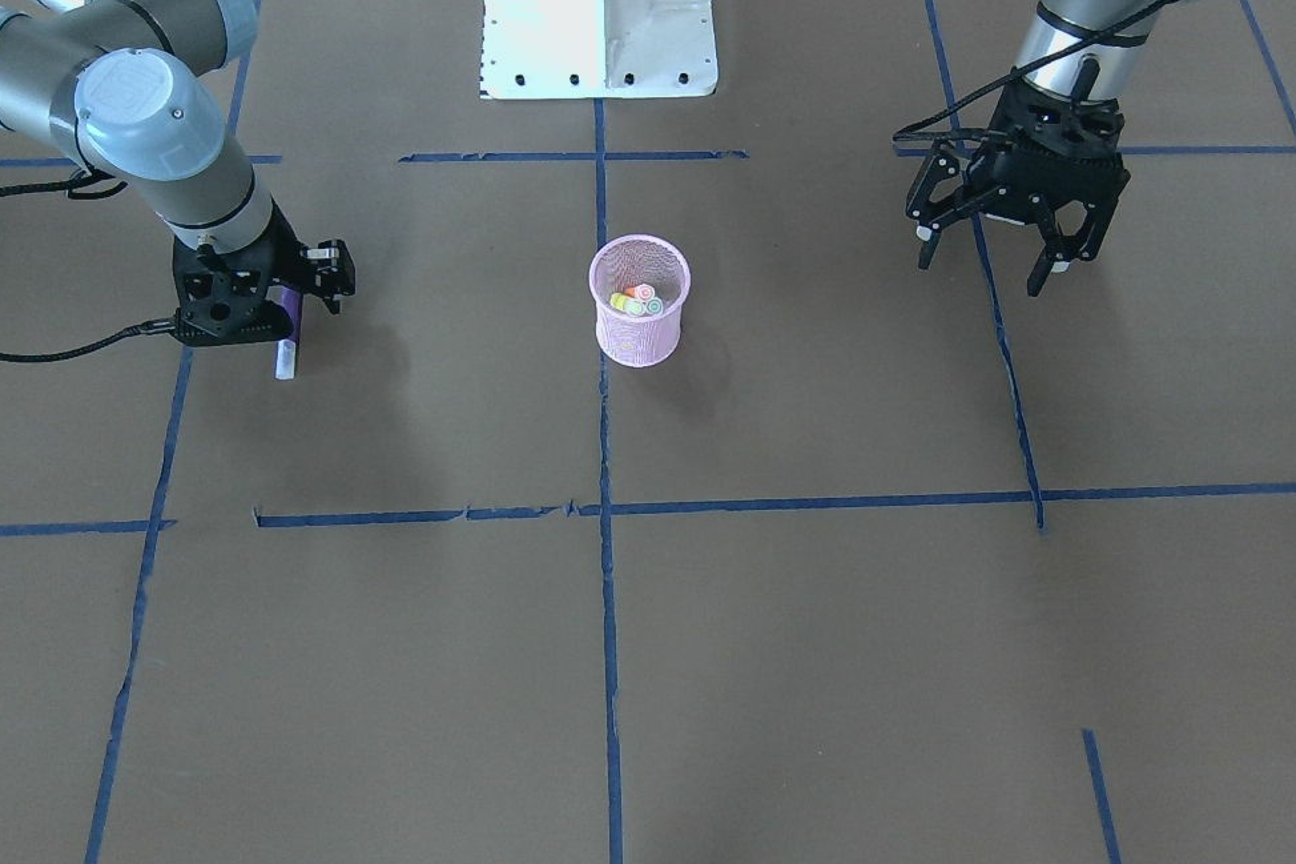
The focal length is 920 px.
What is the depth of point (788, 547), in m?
0.82
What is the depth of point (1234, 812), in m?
0.75
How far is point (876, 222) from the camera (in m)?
0.97
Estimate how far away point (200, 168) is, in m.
0.60
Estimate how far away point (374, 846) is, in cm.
71.8
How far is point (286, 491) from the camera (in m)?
0.83
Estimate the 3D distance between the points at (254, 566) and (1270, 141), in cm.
116.6
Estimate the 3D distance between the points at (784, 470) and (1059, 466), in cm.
26.5
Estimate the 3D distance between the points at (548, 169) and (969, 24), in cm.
54.1
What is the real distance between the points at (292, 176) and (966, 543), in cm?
77.3
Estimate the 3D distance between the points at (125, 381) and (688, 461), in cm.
53.7
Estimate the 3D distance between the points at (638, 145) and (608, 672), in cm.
55.9
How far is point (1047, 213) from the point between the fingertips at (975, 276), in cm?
8.4
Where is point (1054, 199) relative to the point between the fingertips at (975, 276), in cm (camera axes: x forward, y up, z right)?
-7.0, 4.9, 3.6
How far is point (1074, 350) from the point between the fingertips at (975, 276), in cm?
22.5
